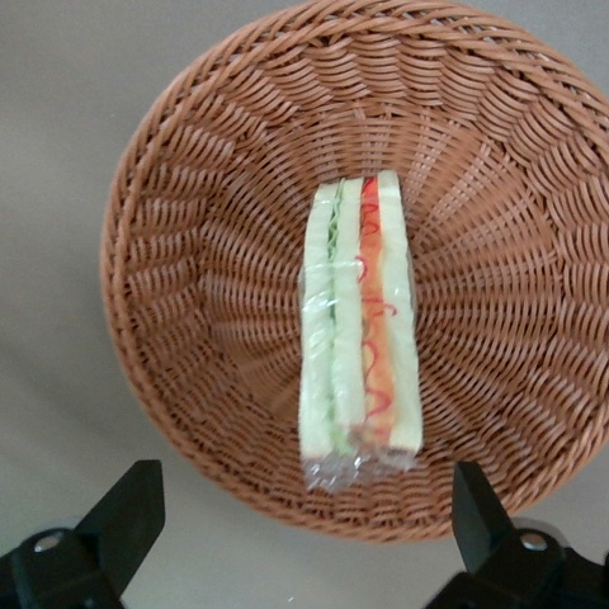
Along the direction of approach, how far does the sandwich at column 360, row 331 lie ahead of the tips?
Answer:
That'd be 0.056 m.
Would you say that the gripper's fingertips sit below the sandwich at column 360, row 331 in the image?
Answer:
Yes.
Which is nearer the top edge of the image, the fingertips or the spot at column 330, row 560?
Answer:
The fingertips are nearer the top of the image than the spot at column 330, row 560.
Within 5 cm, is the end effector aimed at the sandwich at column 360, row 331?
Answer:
Yes
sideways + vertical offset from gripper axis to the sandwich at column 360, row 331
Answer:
Move the gripper 0.018 m right and 0.035 m up.
